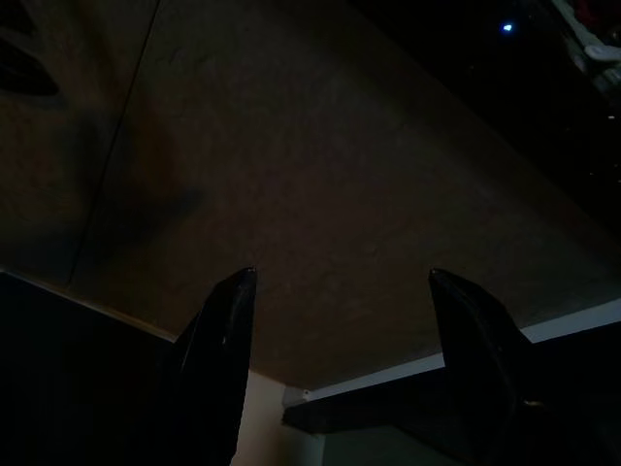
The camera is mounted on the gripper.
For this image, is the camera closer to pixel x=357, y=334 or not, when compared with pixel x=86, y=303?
yes
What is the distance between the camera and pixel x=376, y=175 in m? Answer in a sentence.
From the look of it, pixel x=376, y=175 is 0.382 metres from the camera.
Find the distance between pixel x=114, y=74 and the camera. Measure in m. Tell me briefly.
The image puts pixel x=114, y=74 at a depth of 0.343 metres.
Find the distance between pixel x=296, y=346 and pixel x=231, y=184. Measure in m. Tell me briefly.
Between pixel x=296, y=346 and pixel x=231, y=184, the distance is 0.386 metres.
